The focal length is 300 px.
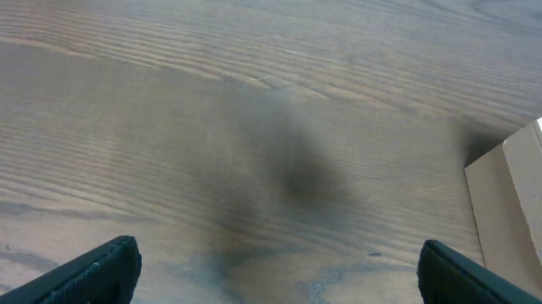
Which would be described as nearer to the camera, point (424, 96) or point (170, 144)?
point (170, 144)

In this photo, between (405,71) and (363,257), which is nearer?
(363,257)

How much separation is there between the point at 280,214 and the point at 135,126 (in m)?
0.189

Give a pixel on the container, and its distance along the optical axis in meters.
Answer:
(525, 211), 0.240 meters

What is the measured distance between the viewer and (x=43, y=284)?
0.065 metres

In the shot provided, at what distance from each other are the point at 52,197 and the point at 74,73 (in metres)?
0.161

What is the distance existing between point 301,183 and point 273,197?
0.034 meters

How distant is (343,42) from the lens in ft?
1.373

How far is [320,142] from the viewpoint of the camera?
13.37 inches

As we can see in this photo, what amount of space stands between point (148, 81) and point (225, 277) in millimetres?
248

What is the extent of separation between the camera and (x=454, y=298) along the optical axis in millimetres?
77

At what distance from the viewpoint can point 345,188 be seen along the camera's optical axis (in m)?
0.314

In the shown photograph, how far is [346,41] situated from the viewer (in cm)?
42.0

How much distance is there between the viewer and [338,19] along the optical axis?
44.0 centimetres

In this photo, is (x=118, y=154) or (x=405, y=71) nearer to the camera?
(x=118, y=154)

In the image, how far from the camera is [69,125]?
0.334 meters

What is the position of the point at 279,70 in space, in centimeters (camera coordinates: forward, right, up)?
(38.7, 1.2, 10.5)

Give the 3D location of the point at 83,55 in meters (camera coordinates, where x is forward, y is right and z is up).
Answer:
(0.384, -0.238, 0.124)
